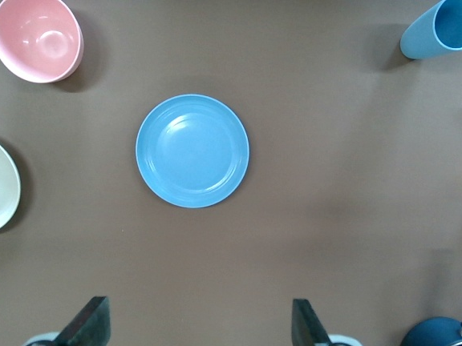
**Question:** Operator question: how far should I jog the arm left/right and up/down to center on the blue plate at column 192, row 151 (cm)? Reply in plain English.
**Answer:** Needs 4.4 cm left and 8.8 cm up to point at the blue plate at column 192, row 151.

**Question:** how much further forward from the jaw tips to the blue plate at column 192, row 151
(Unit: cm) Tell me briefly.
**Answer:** 41.4 cm from the fingertips.

